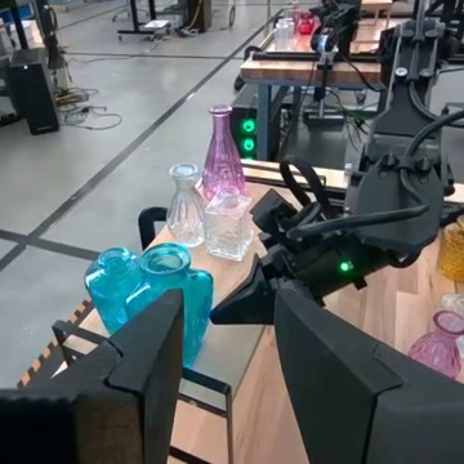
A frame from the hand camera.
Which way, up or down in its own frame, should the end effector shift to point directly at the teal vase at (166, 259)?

Shift down.

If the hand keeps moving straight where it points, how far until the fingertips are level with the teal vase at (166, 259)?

It's 9.8 inches.

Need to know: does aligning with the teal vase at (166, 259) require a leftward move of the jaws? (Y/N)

Y

